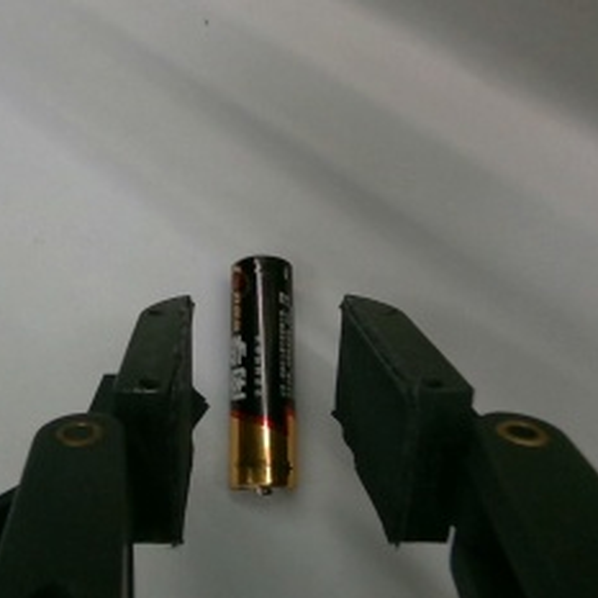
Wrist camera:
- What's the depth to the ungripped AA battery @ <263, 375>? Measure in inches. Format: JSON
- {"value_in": 4.6}
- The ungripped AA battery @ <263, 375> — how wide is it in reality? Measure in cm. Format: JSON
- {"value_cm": 1.3}
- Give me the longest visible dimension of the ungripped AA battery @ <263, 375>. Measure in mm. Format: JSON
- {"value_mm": 51}
